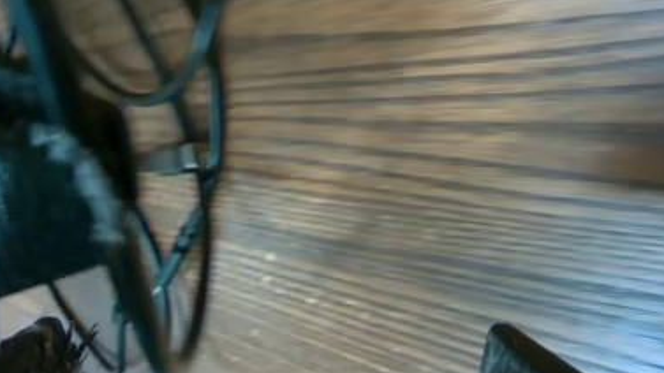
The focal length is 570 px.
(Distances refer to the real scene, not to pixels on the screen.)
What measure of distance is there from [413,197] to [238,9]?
7.3 centimetres

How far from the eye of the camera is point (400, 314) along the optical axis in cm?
16.4

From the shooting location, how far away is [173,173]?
213 mm

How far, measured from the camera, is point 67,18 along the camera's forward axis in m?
0.223

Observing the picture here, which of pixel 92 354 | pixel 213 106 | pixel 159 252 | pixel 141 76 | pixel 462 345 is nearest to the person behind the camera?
pixel 462 345

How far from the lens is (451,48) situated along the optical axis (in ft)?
0.410

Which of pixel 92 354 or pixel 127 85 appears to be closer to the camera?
pixel 127 85

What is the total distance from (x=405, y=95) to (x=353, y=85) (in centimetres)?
1.6

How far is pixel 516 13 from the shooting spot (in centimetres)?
11.4

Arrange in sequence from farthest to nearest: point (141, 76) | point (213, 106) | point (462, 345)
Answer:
point (141, 76) → point (213, 106) → point (462, 345)

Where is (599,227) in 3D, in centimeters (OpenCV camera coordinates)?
(5.3, 0.8, 12.0)

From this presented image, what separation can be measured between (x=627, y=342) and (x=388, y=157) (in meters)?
0.065

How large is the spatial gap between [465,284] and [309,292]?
0.058 meters

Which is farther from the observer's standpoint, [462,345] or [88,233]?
[462,345]

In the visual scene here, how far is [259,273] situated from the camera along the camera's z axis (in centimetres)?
20.0

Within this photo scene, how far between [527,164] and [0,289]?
0.332 ft

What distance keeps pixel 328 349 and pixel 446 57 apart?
10.7cm

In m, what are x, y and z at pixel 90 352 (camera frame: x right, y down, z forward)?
(-0.145, 0.099, 0.339)

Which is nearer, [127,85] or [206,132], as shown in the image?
[206,132]

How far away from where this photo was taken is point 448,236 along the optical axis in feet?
0.473

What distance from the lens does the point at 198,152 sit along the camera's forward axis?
0.198 metres

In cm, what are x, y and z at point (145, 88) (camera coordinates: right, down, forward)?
(-6.9, -3.6, 20.5)

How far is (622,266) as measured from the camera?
4.72 inches
